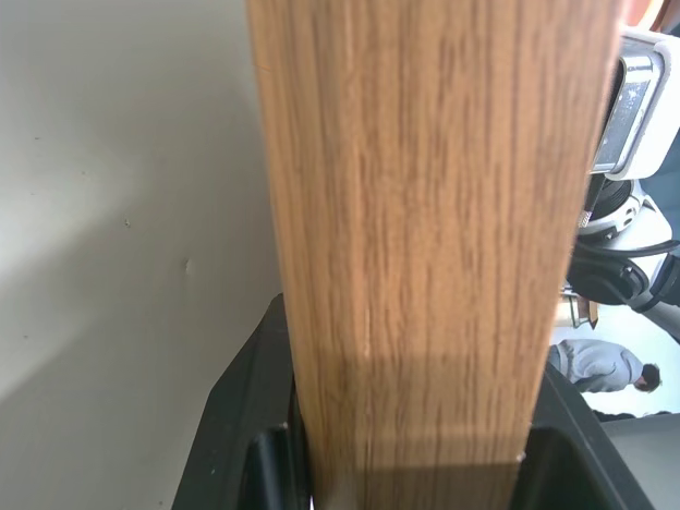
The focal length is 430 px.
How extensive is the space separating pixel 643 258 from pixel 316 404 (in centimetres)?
30.1

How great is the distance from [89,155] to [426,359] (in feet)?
0.28

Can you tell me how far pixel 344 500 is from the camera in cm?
6.0

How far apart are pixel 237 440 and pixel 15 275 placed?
5.8 cm

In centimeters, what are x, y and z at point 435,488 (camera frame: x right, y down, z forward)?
(1.3, 3.2, 5.7)

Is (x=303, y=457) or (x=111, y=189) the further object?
(x=111, y=189)

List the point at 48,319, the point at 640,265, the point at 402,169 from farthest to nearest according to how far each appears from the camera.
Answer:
the point at 640,265, the point at 48,319, the point at 402,169

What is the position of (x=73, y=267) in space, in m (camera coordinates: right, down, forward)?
(-0.055, 0.003, 0.088)

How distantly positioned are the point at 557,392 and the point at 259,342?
46 millimetres

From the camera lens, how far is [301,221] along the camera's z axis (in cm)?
5.0

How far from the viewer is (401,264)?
0.05 metres

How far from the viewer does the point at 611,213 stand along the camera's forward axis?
0.883 ft

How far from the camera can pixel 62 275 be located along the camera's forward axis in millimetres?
86

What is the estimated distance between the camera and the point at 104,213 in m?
0.09

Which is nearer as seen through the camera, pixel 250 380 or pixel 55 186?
pixel 250 380

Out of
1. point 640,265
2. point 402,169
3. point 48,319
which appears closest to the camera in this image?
point 402,169

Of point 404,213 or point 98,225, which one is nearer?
point 404,213

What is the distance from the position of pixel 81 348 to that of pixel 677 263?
33.5 cm

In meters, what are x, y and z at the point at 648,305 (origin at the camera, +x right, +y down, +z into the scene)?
(0.217, 0.036, 0.297)

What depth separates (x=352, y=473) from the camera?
0.06 metres

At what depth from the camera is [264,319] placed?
7.5 cm

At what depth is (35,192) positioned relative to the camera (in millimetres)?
85
